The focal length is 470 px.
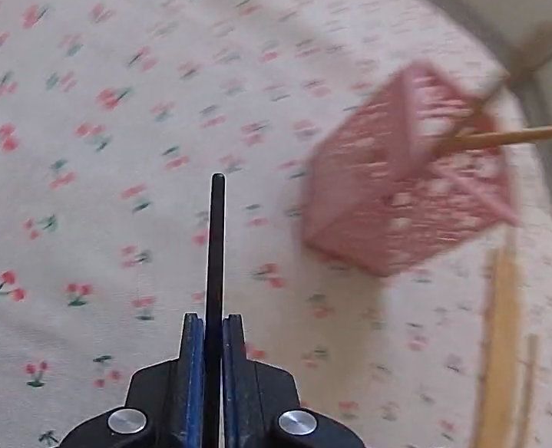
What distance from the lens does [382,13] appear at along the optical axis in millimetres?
432

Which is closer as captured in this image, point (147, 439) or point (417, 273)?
point (147, 439)

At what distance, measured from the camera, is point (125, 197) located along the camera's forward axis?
223 millimetres

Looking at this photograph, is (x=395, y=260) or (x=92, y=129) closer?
(x=92, y=129)

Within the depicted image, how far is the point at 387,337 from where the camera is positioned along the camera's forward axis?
0.909 feet

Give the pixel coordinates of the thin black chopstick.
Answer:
(213,295)

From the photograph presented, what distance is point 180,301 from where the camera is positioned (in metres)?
0.218

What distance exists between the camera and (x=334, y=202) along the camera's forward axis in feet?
0.826

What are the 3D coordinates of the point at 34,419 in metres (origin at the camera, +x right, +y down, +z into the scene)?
(-0.096, 0.081, 0.162)

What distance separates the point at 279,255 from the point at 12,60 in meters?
0.183

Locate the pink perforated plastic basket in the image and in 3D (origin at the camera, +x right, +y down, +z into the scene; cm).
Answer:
[408, 204], at (6.4, -0.9, 22.1)

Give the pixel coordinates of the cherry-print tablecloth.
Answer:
(440, 365)

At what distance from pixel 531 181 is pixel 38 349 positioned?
49.3cm

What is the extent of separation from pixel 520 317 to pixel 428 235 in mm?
196

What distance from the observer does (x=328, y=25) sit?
369 millimetres

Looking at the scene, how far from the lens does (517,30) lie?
1158 mm

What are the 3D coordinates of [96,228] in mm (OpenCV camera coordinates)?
(-83, 2, 209)

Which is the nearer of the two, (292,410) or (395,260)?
(292,410)

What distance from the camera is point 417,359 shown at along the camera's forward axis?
0.929 feet

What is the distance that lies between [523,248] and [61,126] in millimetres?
405
